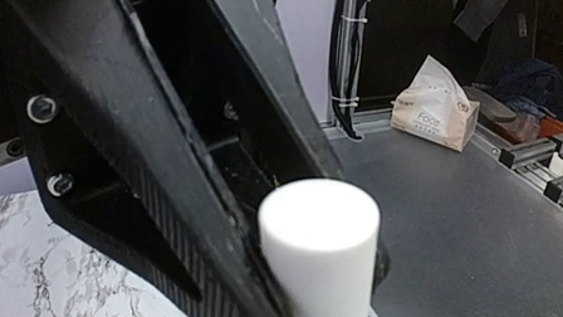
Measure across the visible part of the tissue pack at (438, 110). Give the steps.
Physical size: about 11.7 cm
Opposite edges: (420, 138), (457, 82)
Size in the image = sqrt((457 - 420)^2 + (138 - 82)^2) = 67 px
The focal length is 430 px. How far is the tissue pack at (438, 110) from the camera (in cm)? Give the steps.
Depth = focal length * physical size / size in the image = 430 * 11.7 / 67 = 75.1 cm
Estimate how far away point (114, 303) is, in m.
0.388
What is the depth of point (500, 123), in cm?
115.8
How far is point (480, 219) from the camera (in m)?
0.553
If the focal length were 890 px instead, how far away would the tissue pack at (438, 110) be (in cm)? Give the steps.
Depth = focal length * physical size / size in the image = 890 * 11.7 / 67 = 155.4 cm
